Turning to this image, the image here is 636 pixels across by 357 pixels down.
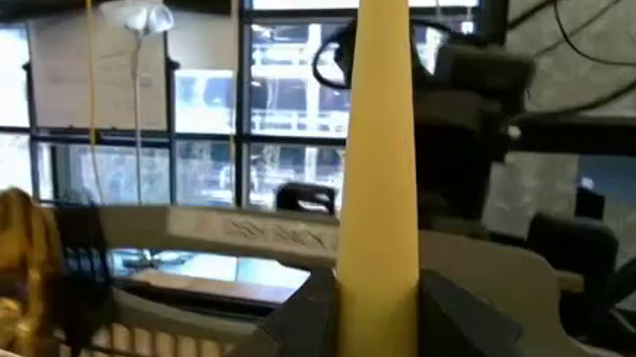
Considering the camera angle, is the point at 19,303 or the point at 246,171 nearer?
the point at 19,303

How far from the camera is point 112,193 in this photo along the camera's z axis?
3.392 meters

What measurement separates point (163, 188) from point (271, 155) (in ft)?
2.652

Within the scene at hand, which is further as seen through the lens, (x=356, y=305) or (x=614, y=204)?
(x=614, y=204)

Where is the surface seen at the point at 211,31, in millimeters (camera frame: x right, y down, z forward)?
(-692, -954, 3186)

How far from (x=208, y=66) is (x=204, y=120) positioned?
0.356 meters

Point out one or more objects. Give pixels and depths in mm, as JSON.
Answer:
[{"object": "cream handle", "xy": [374, 287], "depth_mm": 95}]

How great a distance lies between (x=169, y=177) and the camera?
3.322m

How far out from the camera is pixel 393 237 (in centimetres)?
10.0

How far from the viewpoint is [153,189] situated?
10.985ft

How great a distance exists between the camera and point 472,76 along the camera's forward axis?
29.8 centimetres

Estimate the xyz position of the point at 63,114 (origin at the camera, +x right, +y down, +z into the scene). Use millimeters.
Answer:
(-1752, -434, 3326)

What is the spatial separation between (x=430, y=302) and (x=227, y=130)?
3.238 meters

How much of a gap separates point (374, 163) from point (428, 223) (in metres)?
0.171

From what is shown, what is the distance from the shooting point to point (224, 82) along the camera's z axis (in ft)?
10.553

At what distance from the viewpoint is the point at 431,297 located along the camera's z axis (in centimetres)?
8.8

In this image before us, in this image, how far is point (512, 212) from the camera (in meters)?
2.015

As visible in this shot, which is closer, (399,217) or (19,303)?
(399,217)
